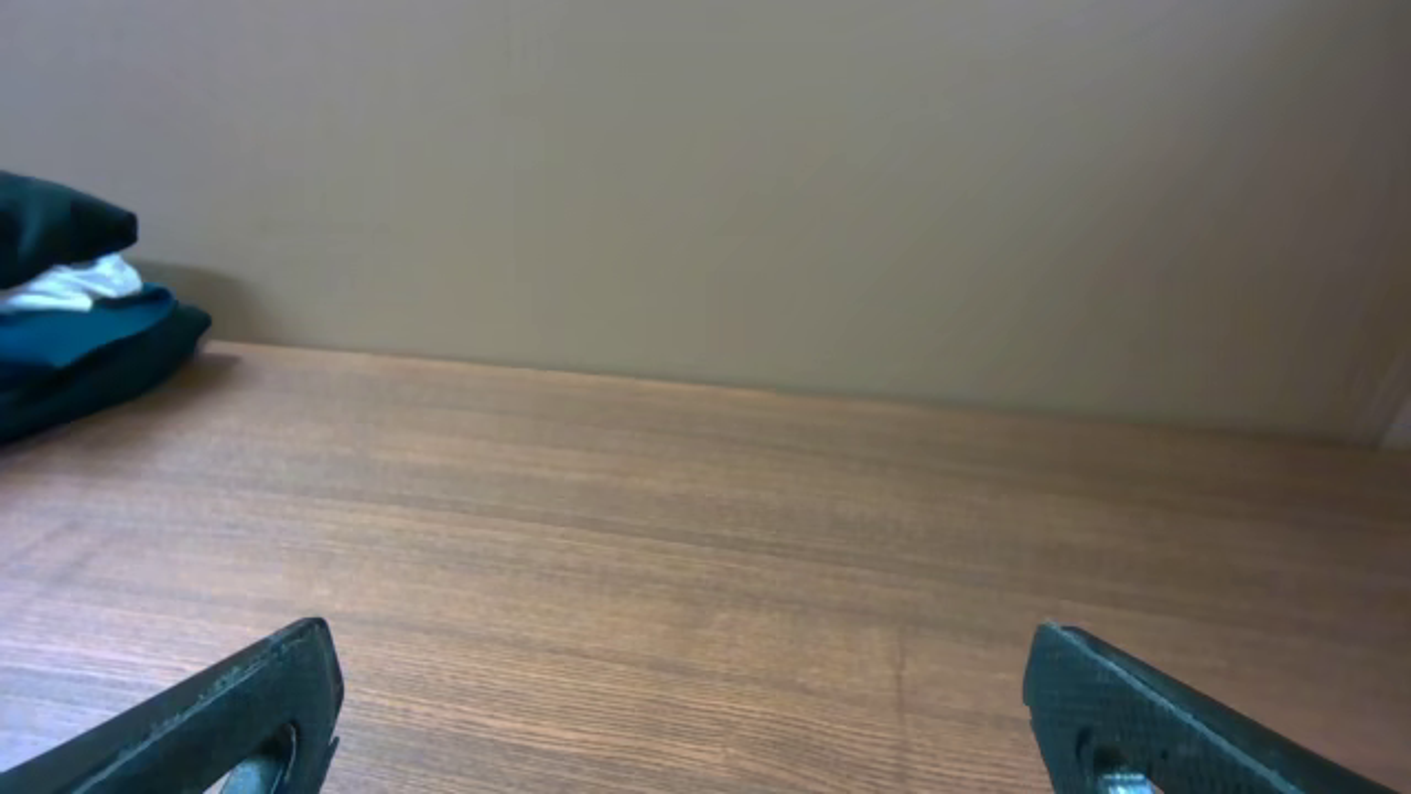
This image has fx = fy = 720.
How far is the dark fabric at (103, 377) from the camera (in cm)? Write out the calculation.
Physical size ~ 4.3 cm
Opposite edges: (91, 353), (116, 403)
Apparent size = sqrt((116 - 91)**2 + (403 - 353)**2) = 56 px
Distance = focal length * physical size / apparent size = 720 * 4.3 / 56 = 55.3 cm
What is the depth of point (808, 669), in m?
0.343
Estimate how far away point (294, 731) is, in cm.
8.3
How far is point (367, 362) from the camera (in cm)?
65.4
